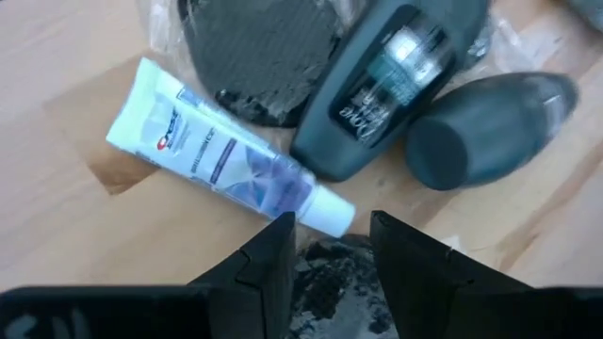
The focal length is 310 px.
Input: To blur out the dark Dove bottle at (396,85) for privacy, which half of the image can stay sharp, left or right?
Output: left
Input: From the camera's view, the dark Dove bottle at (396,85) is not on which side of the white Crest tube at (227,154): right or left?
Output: left
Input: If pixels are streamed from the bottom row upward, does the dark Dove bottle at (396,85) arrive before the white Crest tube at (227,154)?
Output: no
